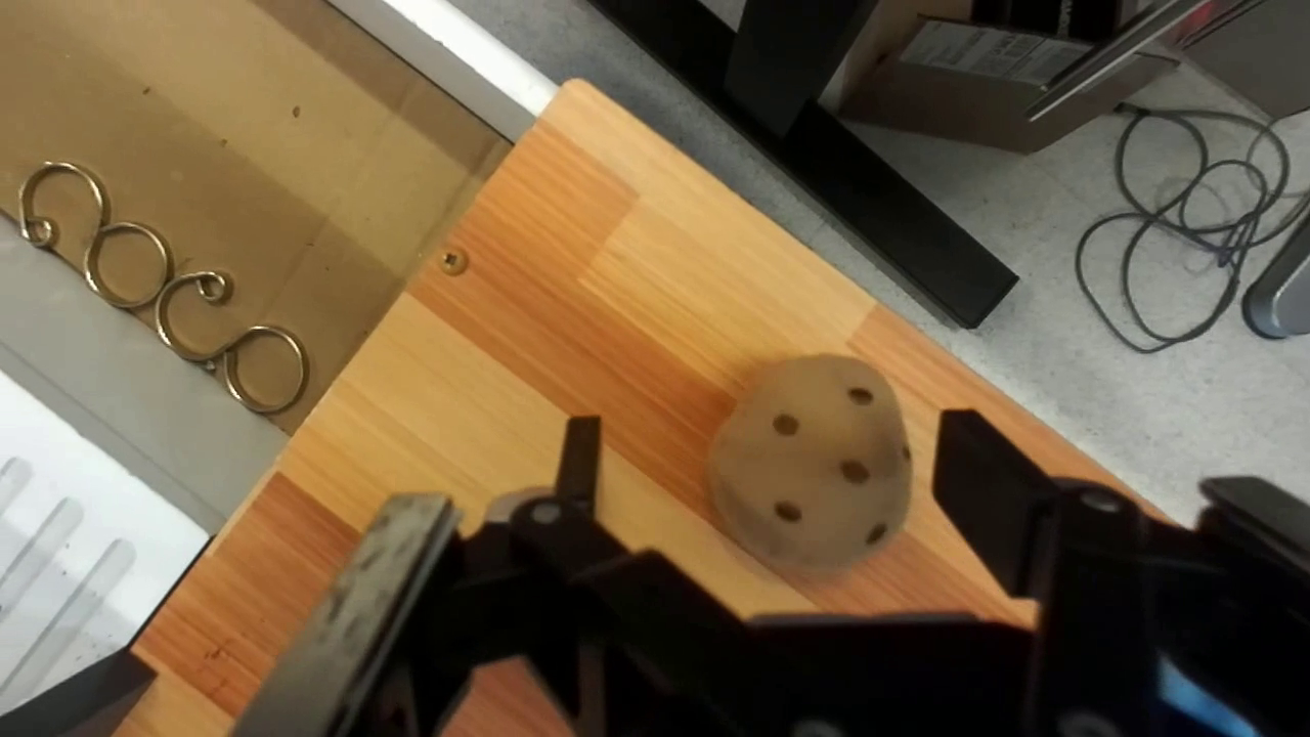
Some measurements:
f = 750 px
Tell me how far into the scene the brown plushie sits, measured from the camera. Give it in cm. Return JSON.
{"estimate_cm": 19.8}
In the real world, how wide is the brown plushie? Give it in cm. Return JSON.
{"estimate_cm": 5.5}
